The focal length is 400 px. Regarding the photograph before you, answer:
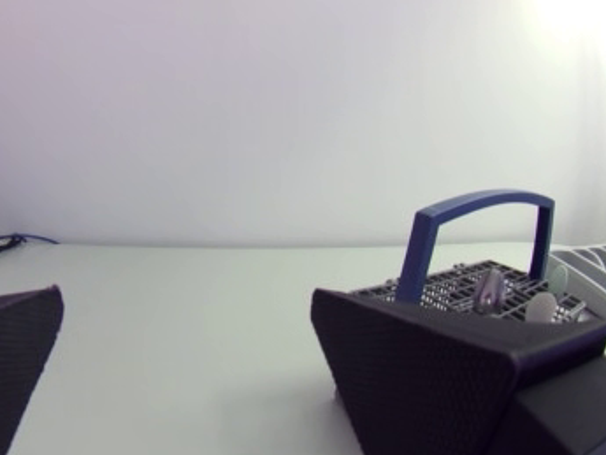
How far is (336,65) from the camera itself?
0.76 m

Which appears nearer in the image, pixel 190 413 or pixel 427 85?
pixel 190 413

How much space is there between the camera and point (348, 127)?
31.48 inches

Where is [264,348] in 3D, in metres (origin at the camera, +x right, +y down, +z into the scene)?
(-0.041, 0.144, 0.460)

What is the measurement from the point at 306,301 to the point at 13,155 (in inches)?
25.83

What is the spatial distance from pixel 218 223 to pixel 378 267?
0.33 meters

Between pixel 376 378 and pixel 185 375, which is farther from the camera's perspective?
pixel 185 375

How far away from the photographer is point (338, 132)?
2.619 ft

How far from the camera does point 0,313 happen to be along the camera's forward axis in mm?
60

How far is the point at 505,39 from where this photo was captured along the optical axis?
2.718 ft

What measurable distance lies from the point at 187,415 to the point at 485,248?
31.05 inches

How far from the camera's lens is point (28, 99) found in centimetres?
63.1

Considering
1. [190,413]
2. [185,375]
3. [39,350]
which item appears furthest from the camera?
[185,375]

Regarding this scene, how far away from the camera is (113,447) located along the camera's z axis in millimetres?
271

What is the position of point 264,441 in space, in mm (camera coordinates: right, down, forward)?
(-22, 187, 313)

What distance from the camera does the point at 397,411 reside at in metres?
0.07

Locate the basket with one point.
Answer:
[482,278]

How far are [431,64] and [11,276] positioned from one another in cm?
94.1
